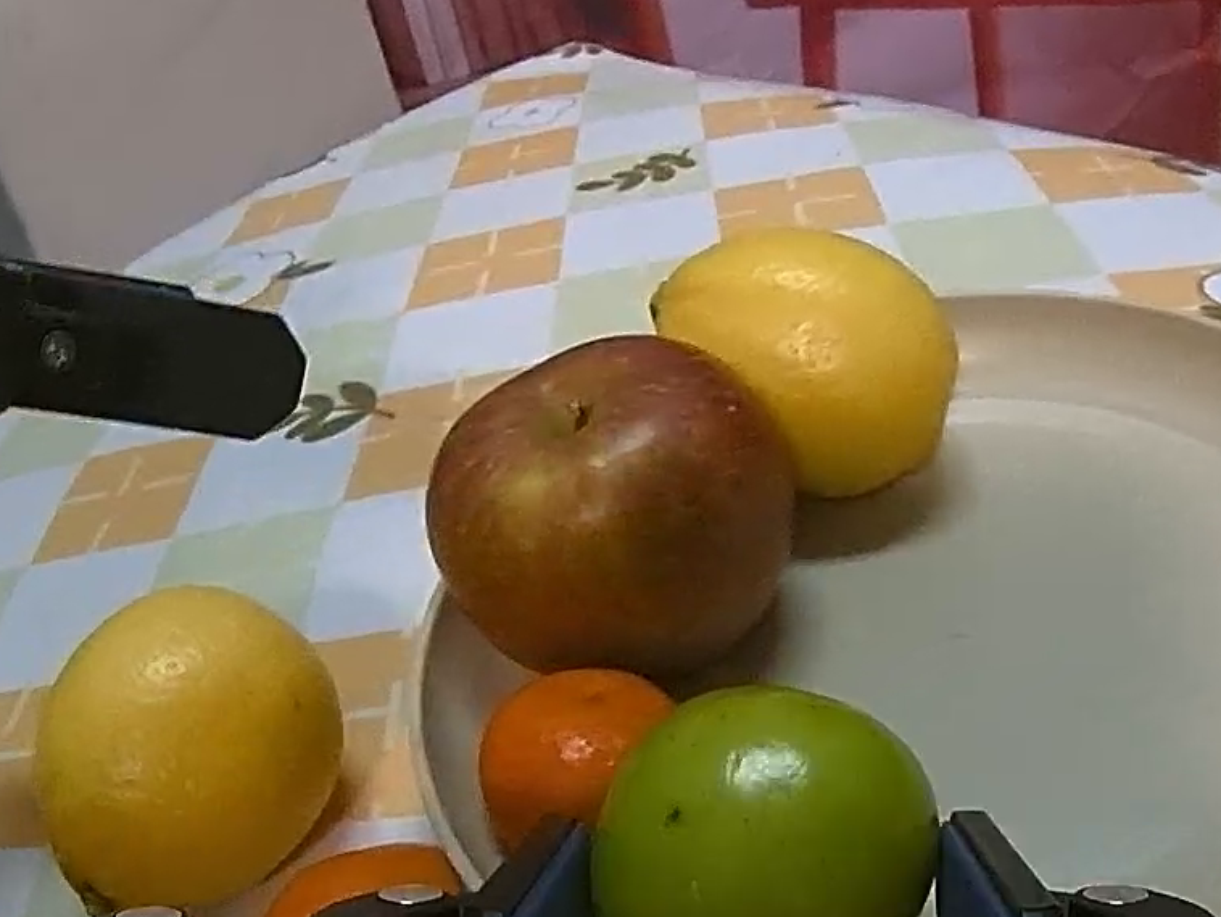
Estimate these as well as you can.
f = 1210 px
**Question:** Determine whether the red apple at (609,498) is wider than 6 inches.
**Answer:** No.

